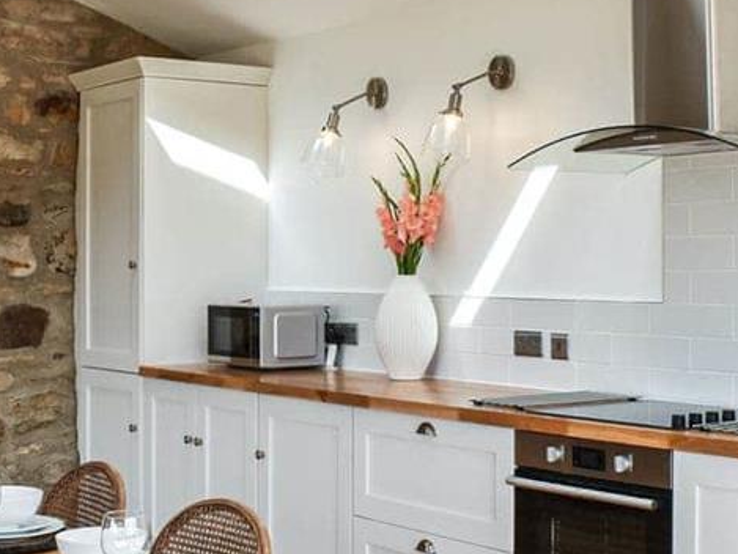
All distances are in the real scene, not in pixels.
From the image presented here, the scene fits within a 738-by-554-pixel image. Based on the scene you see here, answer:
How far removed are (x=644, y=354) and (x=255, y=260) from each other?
2.14 m

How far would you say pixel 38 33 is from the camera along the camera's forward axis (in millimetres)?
6063

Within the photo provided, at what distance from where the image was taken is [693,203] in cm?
411

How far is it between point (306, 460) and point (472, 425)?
85 centimetres

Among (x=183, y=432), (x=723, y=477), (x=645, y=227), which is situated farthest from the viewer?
(x=183, y=432)

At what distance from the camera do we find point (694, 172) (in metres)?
4.11

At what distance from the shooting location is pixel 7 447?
5997 mm

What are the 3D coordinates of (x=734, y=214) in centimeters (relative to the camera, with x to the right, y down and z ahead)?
(101, -17, 399)

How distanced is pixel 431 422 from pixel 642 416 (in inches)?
27.4

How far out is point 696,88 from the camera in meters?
3.71

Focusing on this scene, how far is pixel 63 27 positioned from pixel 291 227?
1.36 m

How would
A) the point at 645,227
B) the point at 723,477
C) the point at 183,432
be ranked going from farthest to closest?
the point at 183,432 → the point at 645,227 → the point at 723,477

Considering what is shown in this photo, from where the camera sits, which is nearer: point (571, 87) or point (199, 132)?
point (571, 87)

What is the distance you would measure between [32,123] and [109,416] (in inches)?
50.5

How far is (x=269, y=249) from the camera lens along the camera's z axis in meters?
5.96

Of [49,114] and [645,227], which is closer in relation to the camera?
[645,227]

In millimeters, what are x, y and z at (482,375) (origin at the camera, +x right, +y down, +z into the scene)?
(378, 327, 4815)

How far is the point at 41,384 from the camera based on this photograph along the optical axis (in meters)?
6.09

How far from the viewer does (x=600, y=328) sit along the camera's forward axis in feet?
14.4

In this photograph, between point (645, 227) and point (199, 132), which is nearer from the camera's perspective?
point (645, 227)

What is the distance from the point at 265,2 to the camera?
5488mm

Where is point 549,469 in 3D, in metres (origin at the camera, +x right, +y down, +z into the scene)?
(0.48, 0.51, 3.80)

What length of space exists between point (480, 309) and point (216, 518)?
2157 mm
